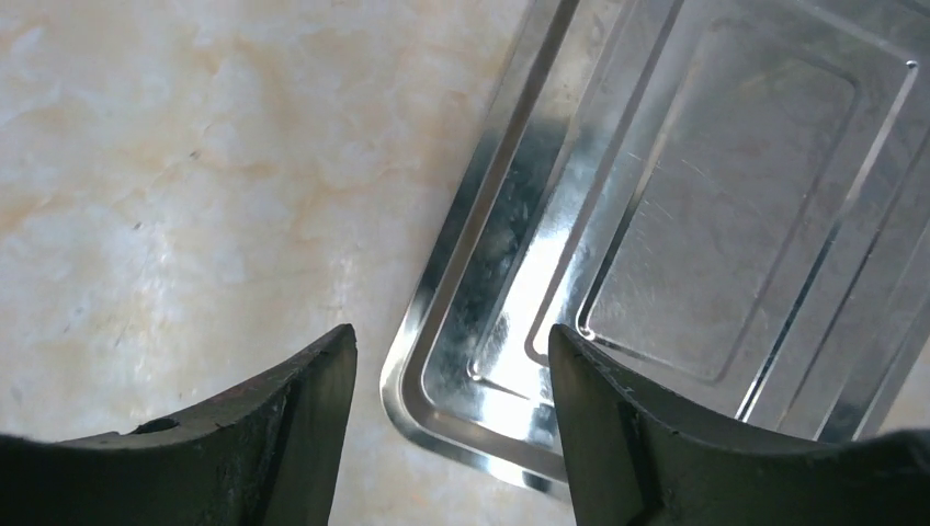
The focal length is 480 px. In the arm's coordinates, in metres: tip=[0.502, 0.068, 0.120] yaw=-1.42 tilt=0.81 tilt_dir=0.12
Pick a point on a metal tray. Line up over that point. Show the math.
Metal tray: at (689, 214)
Going straight down, the gripper lands at: (448, 293)
Gap right in the picture ≈ 0.125 m
Gap up in the picture ≈ 0.043 m
Picture right, in the arm's axes = (cos(yaw), sin(yaw)) = (cos(-1.42), sin(-1.42)) = (0.150, -0.989)
Picture up, in the arm's axes = (-sin(yaw), cos(yaw)) = (0.989, 0.150)
Move = gap right × picture right + gap up × picture up = 0.125 × (0.150, -0.989) + 0.043 × (0.989, 0.150) = (0.061, -0.117) m
Target = tip + move = (0.502, 0.068) + (0.061, -0.117) = (0.563, -0.049) m
Distance to move = √(0.061² + (-0.117)²) = 0.132 m
Lined up before moving (within 0.02 m)? 0.132 ≥ 0.02, so no
